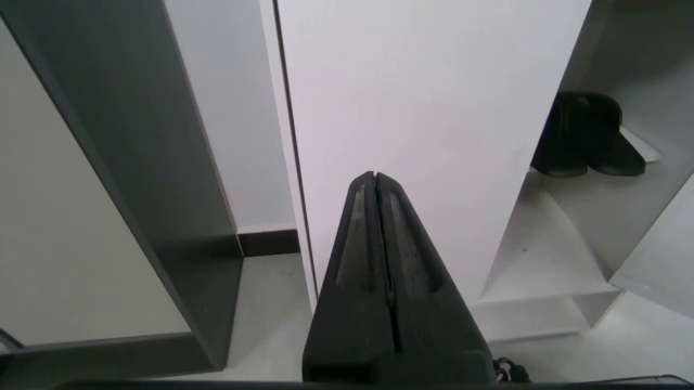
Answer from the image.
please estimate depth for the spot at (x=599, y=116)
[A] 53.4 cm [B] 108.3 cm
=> [A] 53.4 cm
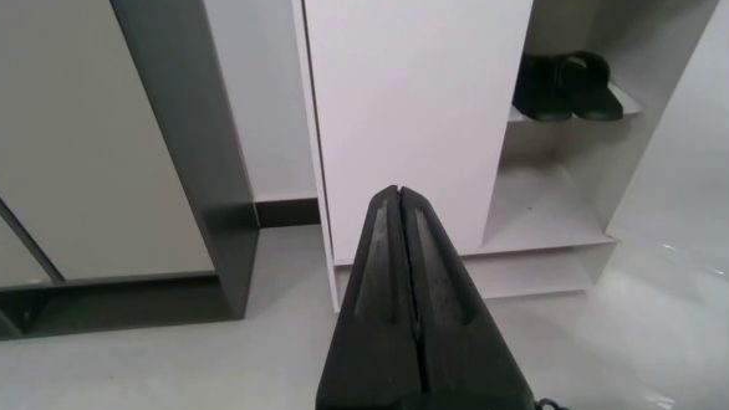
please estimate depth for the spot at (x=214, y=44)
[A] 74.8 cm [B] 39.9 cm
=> [A] 74.8 cm
